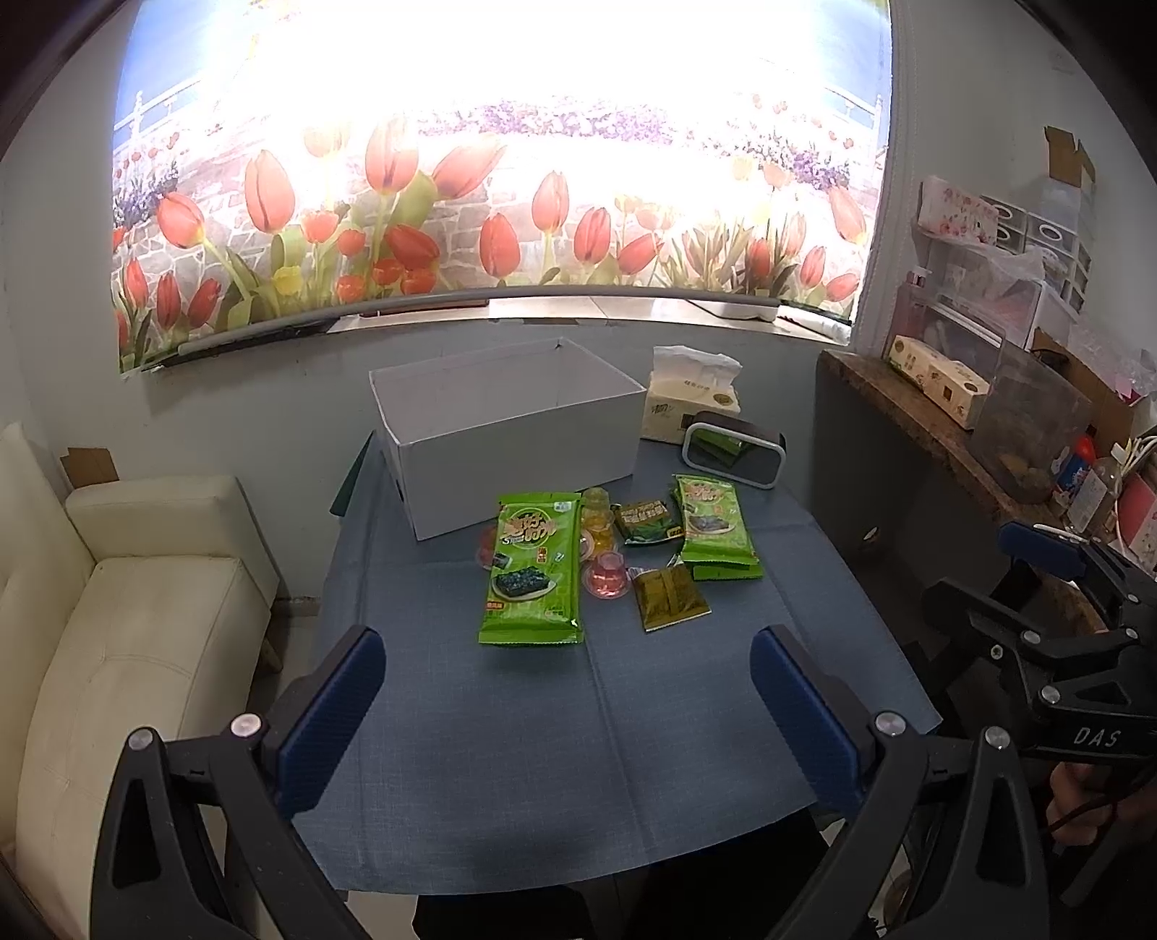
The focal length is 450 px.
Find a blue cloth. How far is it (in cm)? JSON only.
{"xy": [578, 721], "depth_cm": 31.6}
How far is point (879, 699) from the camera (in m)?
0.321
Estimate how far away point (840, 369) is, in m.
0.735
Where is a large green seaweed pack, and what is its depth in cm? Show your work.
Position in the image: (535, 567)
Edges: (488, 570), (579, 569)
Size in the image = √((579 − 488)² + (570 − 569)²) = 91 px
Real size ≈ 7.8 cm
Depth = focal length × real size / size in the image = 450 × 7.8 / 91 = 38.6 cm
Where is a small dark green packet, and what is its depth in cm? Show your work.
Position in the image: (646, 520)
Edges: (616, 527), (676, 519)
Size in the image = √((676 − 616)² + (527 − 519)²) = 61 px
Real size ≈ 6.5 cm
Depth = focal length × real size / size in the image = 450 × 6.5 / 61 = 48.0 cm
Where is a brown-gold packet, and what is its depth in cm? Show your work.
Position in the image: (668, 596)
Edges: (661, 568), (678, 623)
Size in the image = √((678 − 661)² + (623 − 568)²) = 58 px
Real size ≈ 5.5 cm
Depth = focal length × real size / size in the image = 450 × 5.5 / 58 = 42.7 cm
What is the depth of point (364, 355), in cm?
66.6
